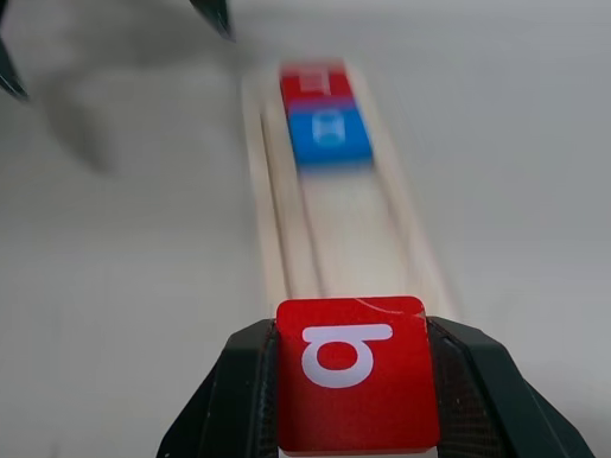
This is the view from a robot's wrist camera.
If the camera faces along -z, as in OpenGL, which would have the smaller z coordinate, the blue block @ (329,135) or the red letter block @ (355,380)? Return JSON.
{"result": "the blue block"}

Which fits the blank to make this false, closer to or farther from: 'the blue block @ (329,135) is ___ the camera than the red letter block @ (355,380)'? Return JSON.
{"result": "closer to"}

